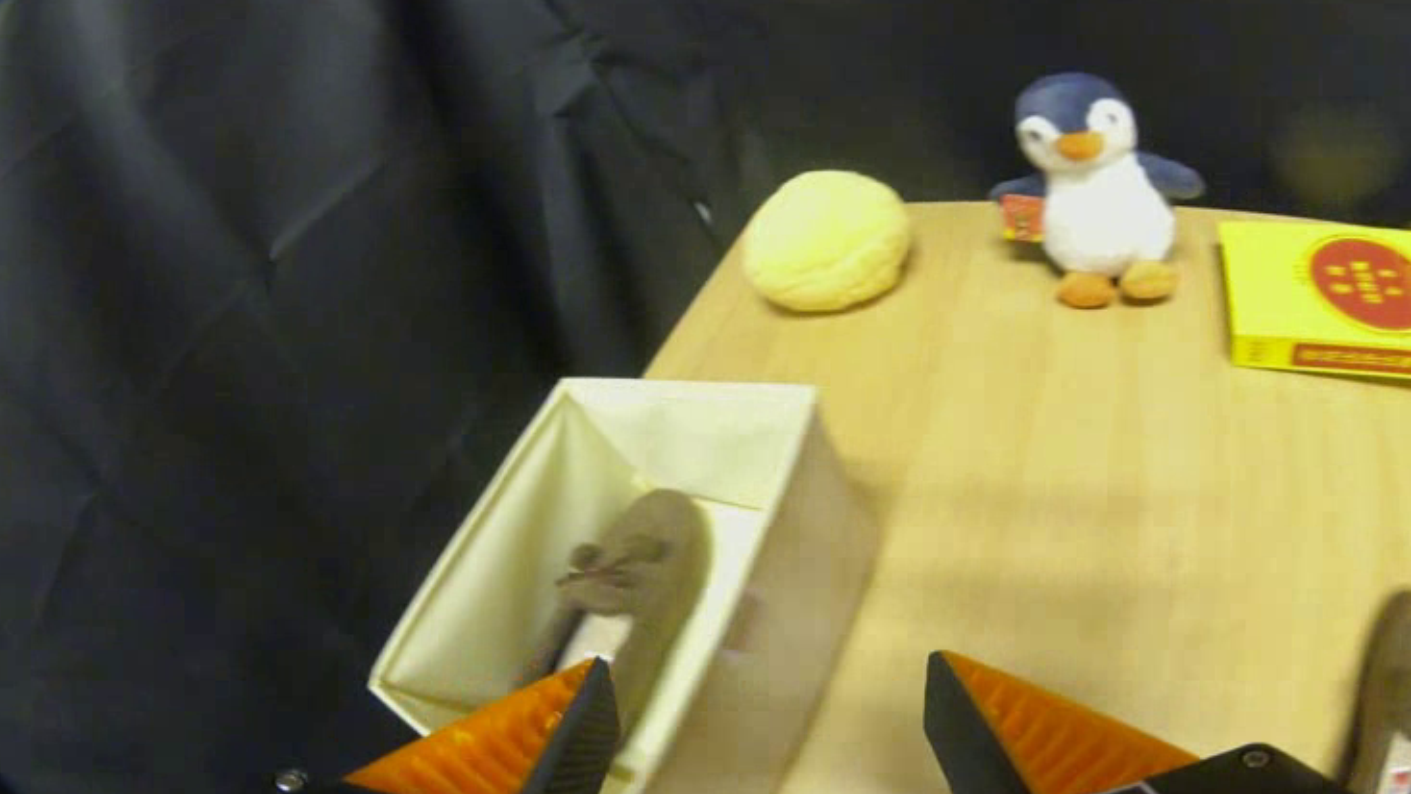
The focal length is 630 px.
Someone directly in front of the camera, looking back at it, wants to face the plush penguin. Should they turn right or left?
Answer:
left
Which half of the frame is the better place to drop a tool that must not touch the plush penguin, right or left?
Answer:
left
